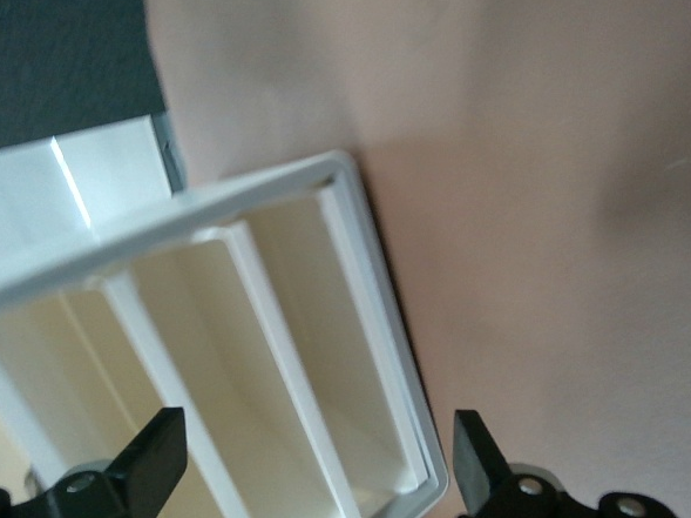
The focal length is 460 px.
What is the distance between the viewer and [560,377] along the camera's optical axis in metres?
0.22

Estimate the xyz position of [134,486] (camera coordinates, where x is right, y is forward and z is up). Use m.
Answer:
(-0.054, 0.115, -0.058)

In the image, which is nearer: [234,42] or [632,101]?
[632,101]

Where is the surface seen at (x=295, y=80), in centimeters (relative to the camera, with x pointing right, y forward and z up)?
(-3.7, 33.0, 12.9)

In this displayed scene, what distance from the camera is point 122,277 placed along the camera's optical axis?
0.738 ft

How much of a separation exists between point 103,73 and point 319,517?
65.7 centimetres

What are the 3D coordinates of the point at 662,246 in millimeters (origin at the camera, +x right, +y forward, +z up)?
(112, 159, 5)

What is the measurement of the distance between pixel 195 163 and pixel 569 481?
23.68 inches

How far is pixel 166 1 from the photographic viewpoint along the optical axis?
50.0 centimetres

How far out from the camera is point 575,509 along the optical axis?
0.338 feet

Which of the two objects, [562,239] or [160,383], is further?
[160,383]

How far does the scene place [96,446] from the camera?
0.30 meters

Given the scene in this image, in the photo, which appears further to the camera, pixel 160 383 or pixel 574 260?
pixel 160 383

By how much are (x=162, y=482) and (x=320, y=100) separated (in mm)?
253

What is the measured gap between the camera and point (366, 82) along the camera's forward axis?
263 mm

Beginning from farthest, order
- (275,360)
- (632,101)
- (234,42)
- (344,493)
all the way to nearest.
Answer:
1. (234,42)
2. (344,493)
3. (275,360)
4. (632,101)

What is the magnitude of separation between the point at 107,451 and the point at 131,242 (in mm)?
201

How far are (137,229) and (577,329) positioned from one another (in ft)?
0.72

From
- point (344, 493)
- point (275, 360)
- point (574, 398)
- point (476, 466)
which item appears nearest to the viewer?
point (476, 466)

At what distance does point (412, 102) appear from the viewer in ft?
0.78

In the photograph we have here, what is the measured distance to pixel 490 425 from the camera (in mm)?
291

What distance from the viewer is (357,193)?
0.983 ft

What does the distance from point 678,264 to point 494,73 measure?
0.335 feet
